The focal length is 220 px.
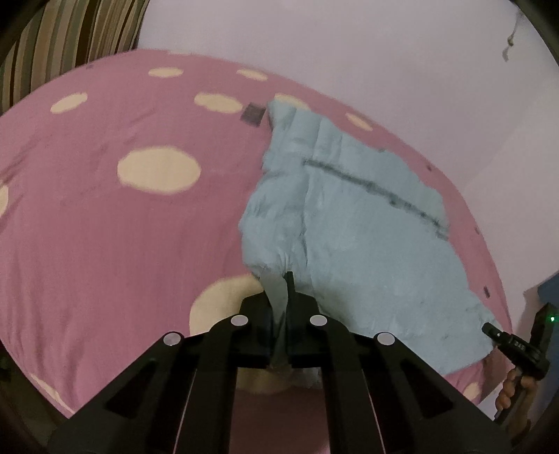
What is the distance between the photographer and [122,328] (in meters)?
0.113

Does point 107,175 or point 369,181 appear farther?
point 369,181

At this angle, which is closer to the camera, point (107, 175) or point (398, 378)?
point (398, 378)

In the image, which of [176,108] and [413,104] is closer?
[176,108]

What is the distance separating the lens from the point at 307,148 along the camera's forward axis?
0.315 m

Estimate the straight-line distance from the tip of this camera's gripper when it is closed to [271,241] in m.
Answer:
0.058

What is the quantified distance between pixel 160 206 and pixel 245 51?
0.800m

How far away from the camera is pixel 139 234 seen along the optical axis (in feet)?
0.534

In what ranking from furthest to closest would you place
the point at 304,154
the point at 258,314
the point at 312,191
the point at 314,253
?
the point at 304,154
the point at 312,191
the point at 314,253
the point at 258,314

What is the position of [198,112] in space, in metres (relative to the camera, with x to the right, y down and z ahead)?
(-0.147, -0.204, 0.328)

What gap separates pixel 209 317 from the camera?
0.482ft

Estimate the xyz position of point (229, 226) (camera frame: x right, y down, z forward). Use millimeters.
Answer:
(-49, 0, 207)

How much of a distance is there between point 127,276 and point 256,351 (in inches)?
5.33

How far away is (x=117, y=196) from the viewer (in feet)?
0.566

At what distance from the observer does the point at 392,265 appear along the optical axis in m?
0.229

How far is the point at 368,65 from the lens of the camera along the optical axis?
0.595 m

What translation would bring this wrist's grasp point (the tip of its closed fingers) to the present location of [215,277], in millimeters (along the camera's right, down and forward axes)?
(-53, 7, 40)

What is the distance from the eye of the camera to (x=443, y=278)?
0.267 meters

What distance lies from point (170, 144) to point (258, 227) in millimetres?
184

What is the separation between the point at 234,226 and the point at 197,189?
61 mm

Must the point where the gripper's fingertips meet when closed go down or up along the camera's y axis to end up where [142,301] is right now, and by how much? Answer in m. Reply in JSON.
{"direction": "down", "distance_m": 0.022}

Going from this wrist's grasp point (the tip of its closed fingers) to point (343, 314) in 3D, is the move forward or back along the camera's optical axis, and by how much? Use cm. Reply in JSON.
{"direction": "forward", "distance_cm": 3.3}

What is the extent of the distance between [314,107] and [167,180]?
0.522m

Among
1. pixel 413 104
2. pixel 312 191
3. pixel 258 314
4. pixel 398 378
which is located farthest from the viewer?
pixel 413 104

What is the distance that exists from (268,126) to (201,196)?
236mm

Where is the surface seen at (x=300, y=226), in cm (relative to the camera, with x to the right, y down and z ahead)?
(2.0, -0.1, 20.8)

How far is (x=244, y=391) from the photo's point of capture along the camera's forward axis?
0.394 ft
